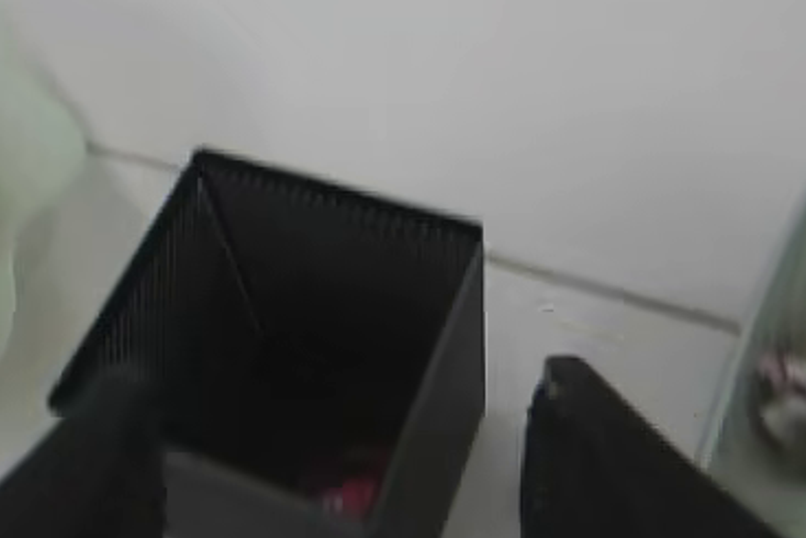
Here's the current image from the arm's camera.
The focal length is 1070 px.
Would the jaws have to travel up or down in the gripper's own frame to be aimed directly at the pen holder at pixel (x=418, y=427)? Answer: It's down.
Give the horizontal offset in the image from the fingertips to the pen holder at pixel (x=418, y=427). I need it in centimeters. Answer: Should be 1.8 centimeters to the right.
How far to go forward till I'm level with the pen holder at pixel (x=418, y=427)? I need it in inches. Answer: 3.0 inches or so.
